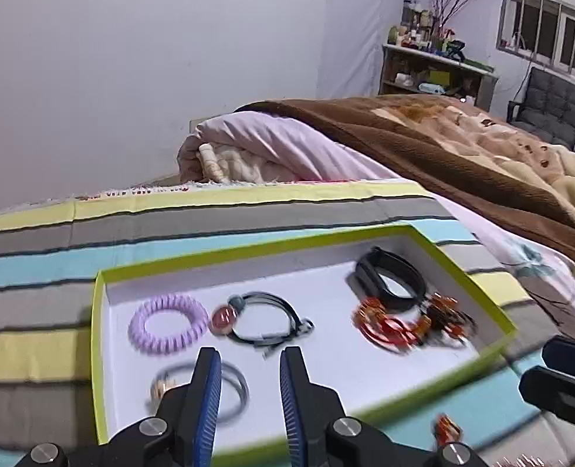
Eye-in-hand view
Q: What distance is point <489, 230> from the camera at?
A: Depth: 497 millimetres.
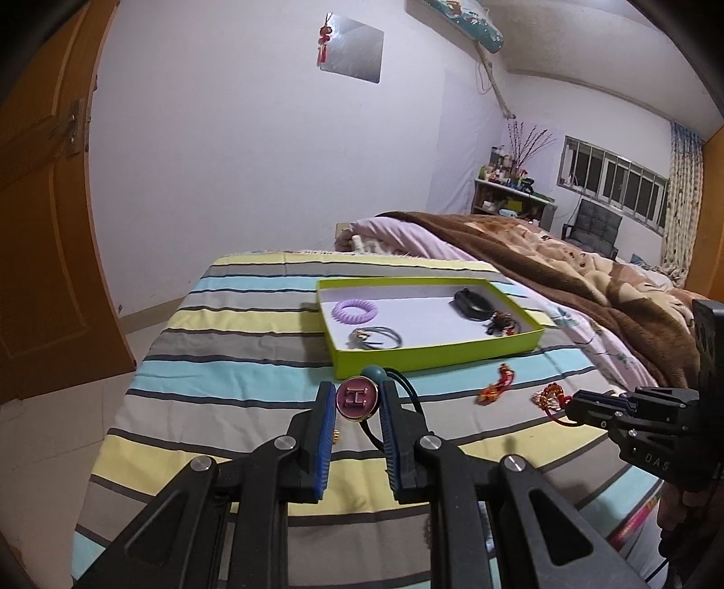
Q: What distance is point <462, 95> from the camera at?
A: Depth: 1576 millimetres.
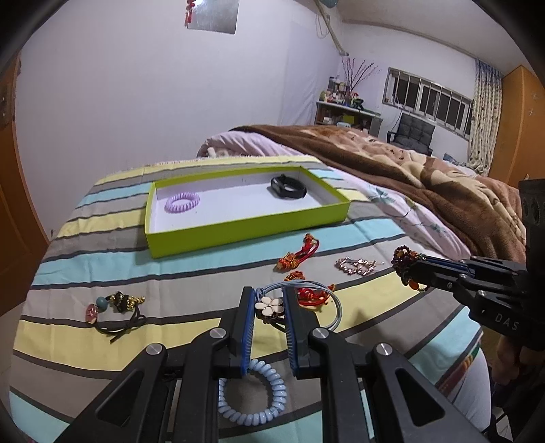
Q: What distance is point <197, 286> from the camera at?
A: Depth: 195 millimetres.
